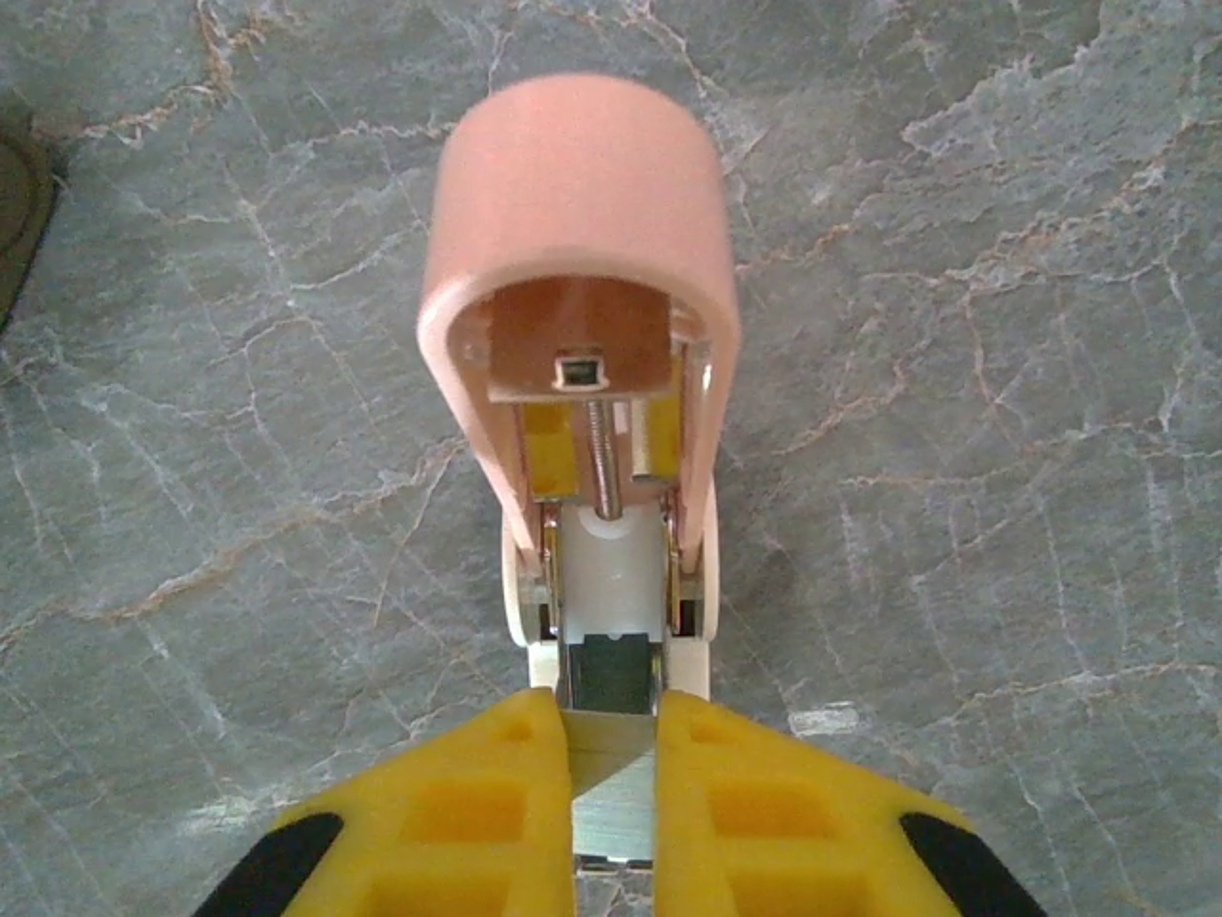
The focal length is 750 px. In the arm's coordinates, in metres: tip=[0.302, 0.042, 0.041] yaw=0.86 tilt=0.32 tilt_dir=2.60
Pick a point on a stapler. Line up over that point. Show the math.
Stapler: at (583, 344)
Where the gripper would land: (621, 733)
Gap right in the picture ≈ -0.001 m
Gap up in the picture ≈ 0.048 m
Picture right, in the arm's axes = (cos(yaw), sin(yaw)) = (cos(0.86), sin(0.86)) = (0.652, 0.758)
Picture up, in the arm's axes = (-sin(yaw), cos(yaw)) = (-0.758, 0.652)
Move = gap right × picture right + gap up × picture up = -0.001 × (0.652, 0.758) + 0.048 × (-0.758, 0.652) = (-0.037, 0.031) m
New position = tip + move = (0.302, 0.042) + (-0.037, 0.031) = (0.265, 0.073) m
Length of the move = √((-0.037)² + 0.031²) = 0.048 m
Lined up before the move (within 0.02 m)? 0.048 ≥ 0.02, so no
